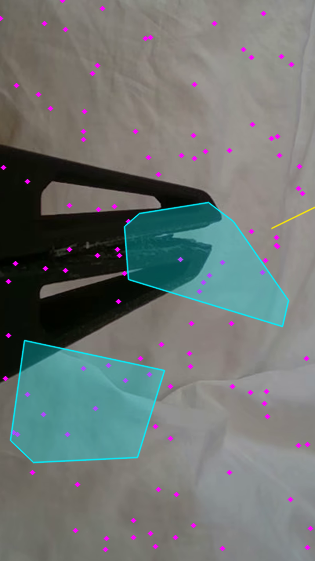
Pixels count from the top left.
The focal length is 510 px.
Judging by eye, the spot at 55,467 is 280 millimetres from the camera.
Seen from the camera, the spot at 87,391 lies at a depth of 282 millimetres.
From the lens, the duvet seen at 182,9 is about 303 millimetres away.
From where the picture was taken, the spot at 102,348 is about 323 millimetres away.
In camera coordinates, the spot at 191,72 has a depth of 307 millimetres.
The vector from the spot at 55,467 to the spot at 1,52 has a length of 251 millimetres.
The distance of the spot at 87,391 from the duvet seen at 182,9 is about 238 millimetres.
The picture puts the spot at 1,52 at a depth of 316 millimetres.
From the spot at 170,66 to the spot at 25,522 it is 266 millimetres.
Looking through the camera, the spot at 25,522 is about 277 millimetres away.
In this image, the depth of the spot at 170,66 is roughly 303 millimetres.
